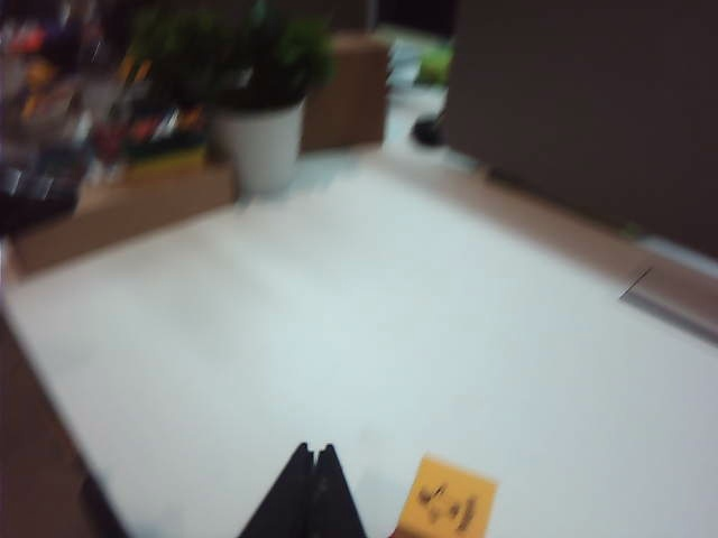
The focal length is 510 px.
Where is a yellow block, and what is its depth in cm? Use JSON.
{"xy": [449, 502], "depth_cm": 30.0}
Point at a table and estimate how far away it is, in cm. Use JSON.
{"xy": [338, 337], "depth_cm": 55.4}
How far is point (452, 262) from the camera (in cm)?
67.1
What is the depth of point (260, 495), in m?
0.407
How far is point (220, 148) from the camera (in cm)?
75.2
